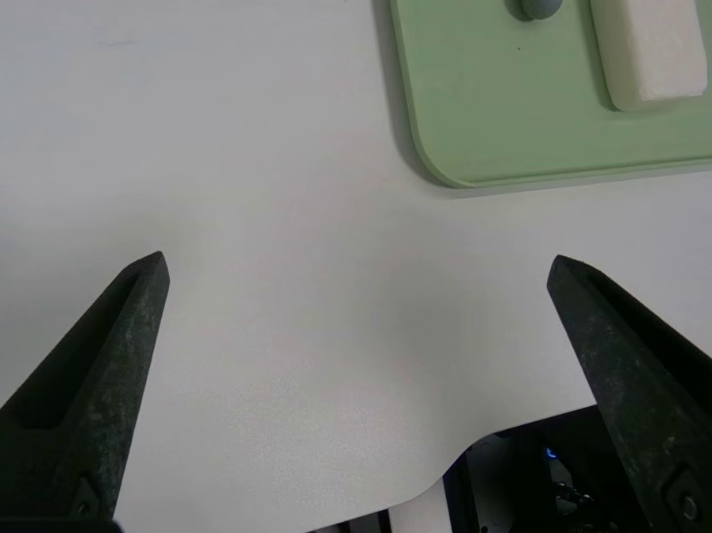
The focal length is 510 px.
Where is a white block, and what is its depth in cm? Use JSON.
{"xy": [648, 47], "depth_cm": 31.0}
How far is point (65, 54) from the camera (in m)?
0.246
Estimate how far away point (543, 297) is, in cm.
31.2
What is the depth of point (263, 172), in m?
0.270
